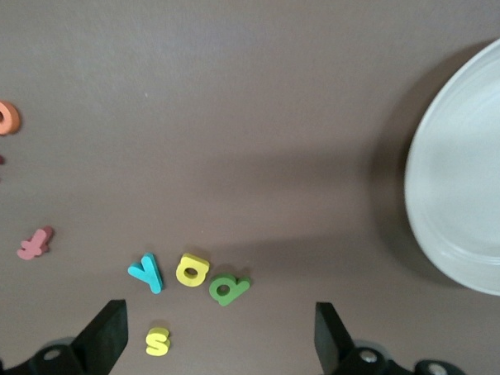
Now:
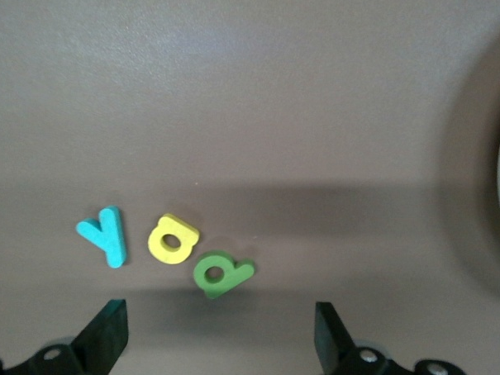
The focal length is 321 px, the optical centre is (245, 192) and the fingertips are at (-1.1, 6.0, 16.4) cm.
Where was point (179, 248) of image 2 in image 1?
[197, 275]
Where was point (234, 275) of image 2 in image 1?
[237, 289]
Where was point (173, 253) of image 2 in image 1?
[194, 279]
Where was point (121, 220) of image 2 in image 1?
[156, 262]
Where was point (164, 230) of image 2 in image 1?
[185, 265]
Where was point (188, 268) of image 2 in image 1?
[205, 288]
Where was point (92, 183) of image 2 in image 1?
[133, 240]
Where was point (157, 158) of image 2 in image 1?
[173, 218]
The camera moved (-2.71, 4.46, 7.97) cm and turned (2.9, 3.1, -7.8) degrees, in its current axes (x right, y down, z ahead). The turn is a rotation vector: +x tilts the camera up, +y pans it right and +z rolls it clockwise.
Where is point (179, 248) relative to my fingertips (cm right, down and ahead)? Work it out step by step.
Same point in image 1: (197, 275)
Lens distortion: small
Without the rotation = (197, 275) rotated by (-2.9, -3.1, 7.8) degrees = (166, 285)
Shift in y = 285 - 248 = 37 px
Pixels from centre = 285 - 192 = 93 px
Depth = (focal length * move down - pixels from centre * move ahead) / shift = (321 * 4.46 - 93 * 7.97) / 37 = (1431.66 - 741.21) / 37 = 690.45 / 37 = 18.7 cm
Right of the camera = (x - centre x) * depth / focal length = (179 - 245) * 18.7 / 321 = -3.8 cm
Down from the camera = (y - centre y) * depth / focal length = (248 - 192) * 18.7 / 321 = 3.3 cm
From the fingertips = (right, down, depth) - fingertips = (-3.8, 3.3, 18.7) - (-1.1, 6.0, 16.4) = (-2.7, -2.7, 2.3) cm
Is that point where the fingertips would close? no
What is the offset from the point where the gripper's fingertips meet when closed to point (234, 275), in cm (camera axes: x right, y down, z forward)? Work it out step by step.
Same point in image 1: (237, 289)
Lens distortion: small
Without the rotation = (237, 289) rotated by (-2.9, -3.1, 7.8) degrees = (205, 304)
Shift in x = 205 - 234 = -29 px
Pixels from centre = 205 - 245 = -40 px
Depth = (focal length * move right - pixels from centre * move ahead) / shift = (321 * (-2.71) - (-40) * 7.97) / (-29) = (-869.91 - (-318.8)) / (-29) = -551.11 / (-29) = 19.0 cm
Right of the camera = (x - centre x) * depth / focal length = (234 - 245) * 19.0 / 321 = -0.7 cm
Down from the camera = (y - centre y) * depth / focal length = (275 - 192) * 19.0 / 321 = 4.9 cm
From the fingertips = (right, down, depth) - fingertips = (-0.7, 4.9, 19.0) - (-1.1, 6.0, 16.4) = (0.4, -1.1, 2.6) cm
Is that point where the fingertips would close? no
